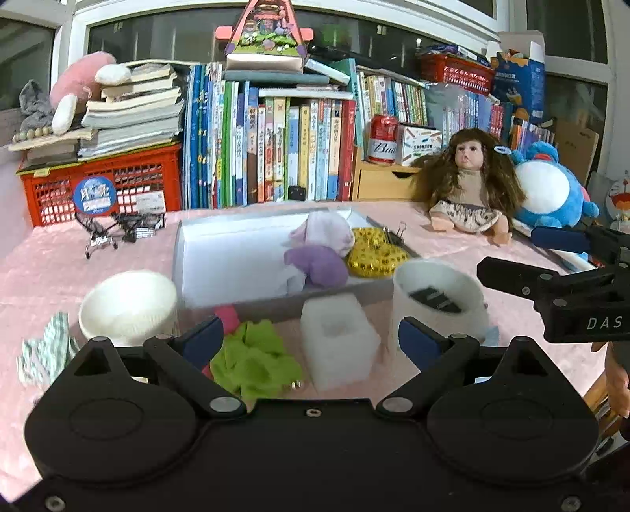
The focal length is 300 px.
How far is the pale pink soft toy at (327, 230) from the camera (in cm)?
38.6
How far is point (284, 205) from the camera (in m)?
0.620
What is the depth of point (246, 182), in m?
0.600
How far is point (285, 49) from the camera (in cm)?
54.6
